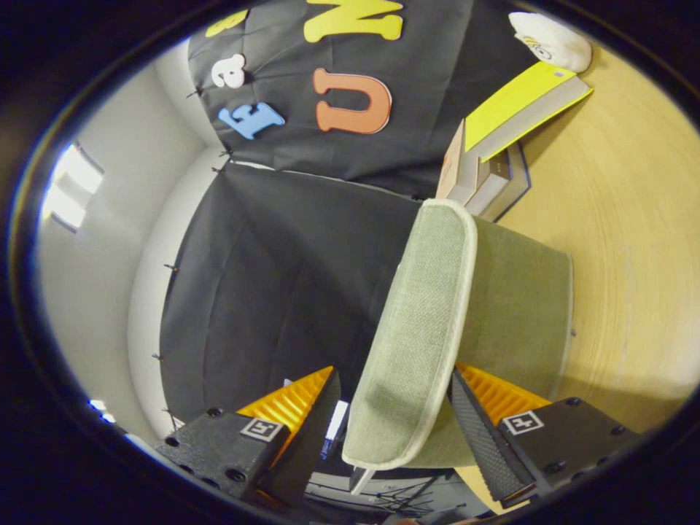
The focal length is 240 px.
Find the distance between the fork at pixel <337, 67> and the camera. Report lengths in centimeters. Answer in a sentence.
There isn't a fork in this view.

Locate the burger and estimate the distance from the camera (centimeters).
I don't see any burger in this image.

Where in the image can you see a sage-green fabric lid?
<421, 328>

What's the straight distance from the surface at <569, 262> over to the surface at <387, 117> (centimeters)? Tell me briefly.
Straight line: 72.8 cm.

